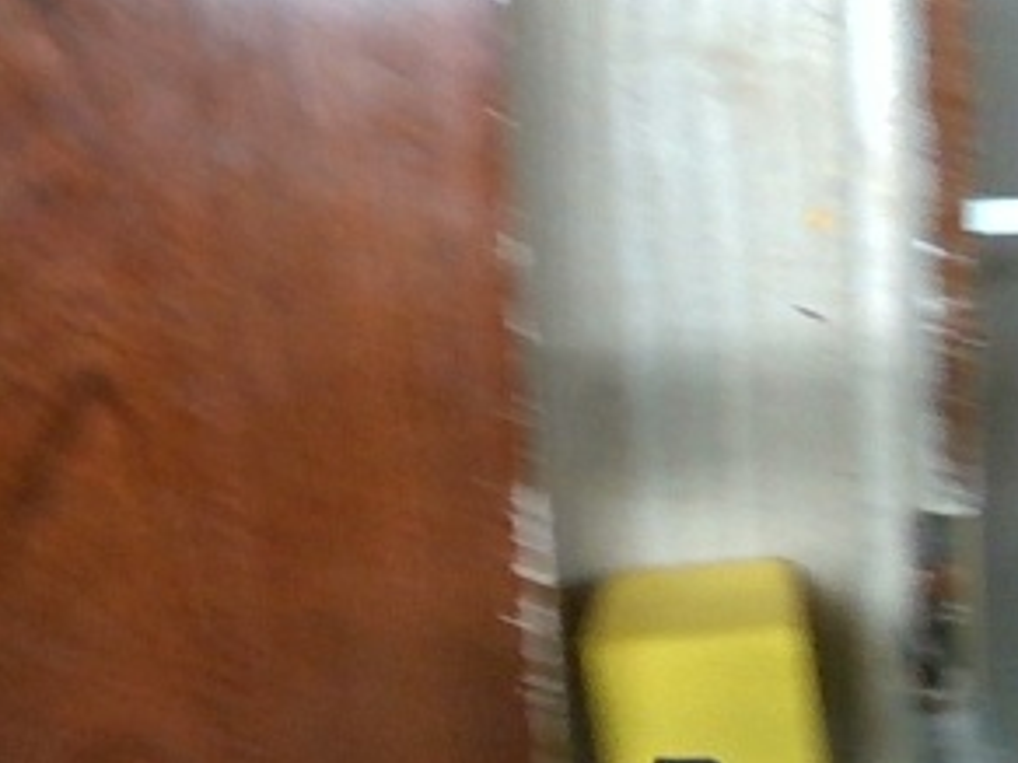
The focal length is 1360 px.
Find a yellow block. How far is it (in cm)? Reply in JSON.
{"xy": [697, 656], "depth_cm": 31.8}
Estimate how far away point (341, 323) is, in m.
0.291
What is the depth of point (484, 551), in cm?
29.0
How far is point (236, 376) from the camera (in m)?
0.300
